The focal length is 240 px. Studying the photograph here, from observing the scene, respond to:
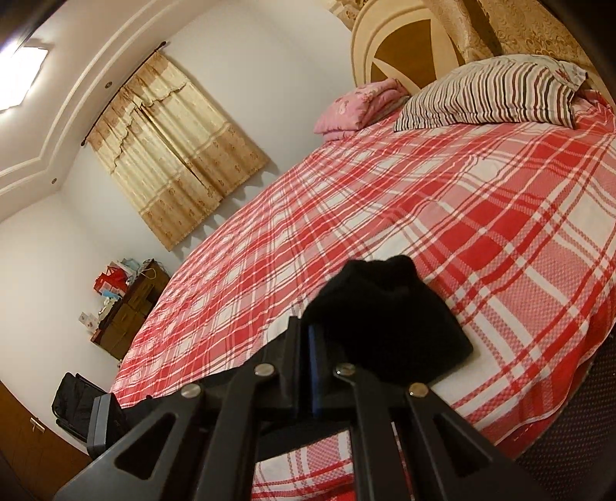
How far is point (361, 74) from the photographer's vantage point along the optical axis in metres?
1.156

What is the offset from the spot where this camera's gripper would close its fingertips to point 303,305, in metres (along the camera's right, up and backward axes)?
(0.003, -0.019, -0.173)

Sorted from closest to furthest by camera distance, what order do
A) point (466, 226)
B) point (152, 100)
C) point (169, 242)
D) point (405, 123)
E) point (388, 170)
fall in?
1. point (466, 226)
2. point (388, 170)
3. point (405, 123)
4. point (152, 100)
5. point (169, 242)

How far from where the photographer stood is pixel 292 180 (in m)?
1.100

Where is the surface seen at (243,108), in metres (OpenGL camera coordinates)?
(-0.559, 1.495, -1.907)

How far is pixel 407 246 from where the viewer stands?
0.232 m

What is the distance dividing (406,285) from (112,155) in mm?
3048

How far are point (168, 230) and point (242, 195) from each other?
3.115ft

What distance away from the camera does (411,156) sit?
0.453 meters

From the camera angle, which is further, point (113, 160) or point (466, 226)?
point (113, 160)

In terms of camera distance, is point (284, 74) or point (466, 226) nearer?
point (466, 226)

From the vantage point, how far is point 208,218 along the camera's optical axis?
2.422 m

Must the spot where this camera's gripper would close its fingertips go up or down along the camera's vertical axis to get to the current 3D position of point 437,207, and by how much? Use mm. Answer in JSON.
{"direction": "up", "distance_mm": 99}

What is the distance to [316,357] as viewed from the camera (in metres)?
0.085

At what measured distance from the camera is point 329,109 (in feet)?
3.708

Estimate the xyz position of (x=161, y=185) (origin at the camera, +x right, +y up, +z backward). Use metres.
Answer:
(-1.487, 0.817, -2.116)

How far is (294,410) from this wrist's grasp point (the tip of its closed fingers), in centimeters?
6.6

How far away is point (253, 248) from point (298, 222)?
172 millimetres

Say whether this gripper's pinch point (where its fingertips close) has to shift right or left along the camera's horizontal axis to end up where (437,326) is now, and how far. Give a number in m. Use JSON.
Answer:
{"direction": "right", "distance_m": 0.083}

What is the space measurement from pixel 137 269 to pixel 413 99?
301.6 cm

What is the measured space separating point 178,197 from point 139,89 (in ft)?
4.522

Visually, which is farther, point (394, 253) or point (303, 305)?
point (303, 305)

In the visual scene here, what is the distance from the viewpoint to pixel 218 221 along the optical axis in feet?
8.026

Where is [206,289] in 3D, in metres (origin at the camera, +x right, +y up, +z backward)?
(-0.311, -0.090, -0.730)

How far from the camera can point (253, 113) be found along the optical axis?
194.0 cm

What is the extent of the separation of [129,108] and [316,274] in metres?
2.811

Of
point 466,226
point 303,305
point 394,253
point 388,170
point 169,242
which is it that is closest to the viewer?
point 466,226
